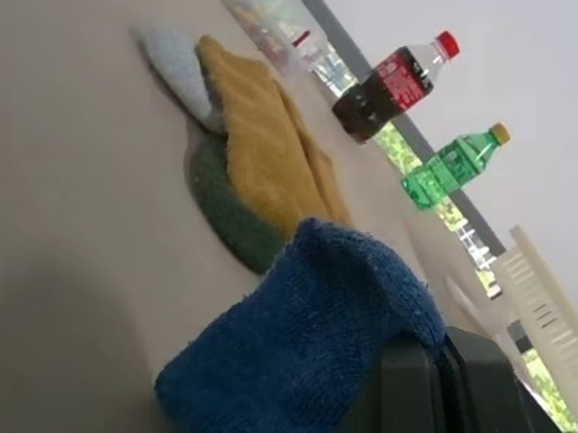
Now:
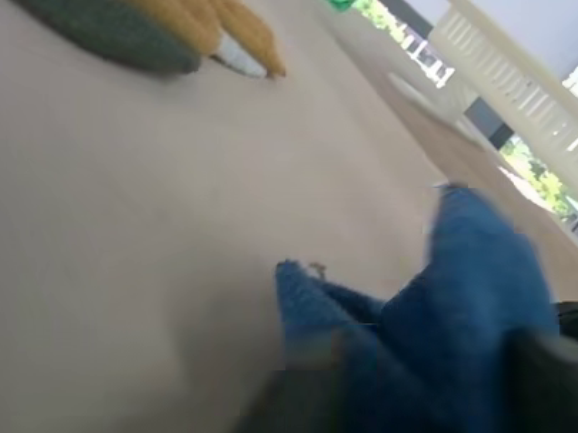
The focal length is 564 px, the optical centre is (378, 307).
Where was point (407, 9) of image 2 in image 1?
[476, 215]
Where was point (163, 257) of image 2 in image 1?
out of view
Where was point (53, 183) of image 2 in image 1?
hidden
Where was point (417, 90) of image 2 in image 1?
[468, 298]
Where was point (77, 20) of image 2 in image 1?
[244, 243]
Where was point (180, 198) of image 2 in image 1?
hidden
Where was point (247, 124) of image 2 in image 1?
hidden
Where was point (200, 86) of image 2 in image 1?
hidden
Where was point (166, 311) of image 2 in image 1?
out of view
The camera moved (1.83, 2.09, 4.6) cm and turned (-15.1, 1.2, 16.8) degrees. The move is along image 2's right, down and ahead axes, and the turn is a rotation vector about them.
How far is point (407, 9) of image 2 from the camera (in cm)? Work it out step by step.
Match in image 1: (476, 215)
Lens distortion: too large to triangulate
Depth ~ 99.2 cm
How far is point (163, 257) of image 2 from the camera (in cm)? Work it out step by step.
Match in image 1: out of view, so can't triangulate
Depth ~ 12.5 cm
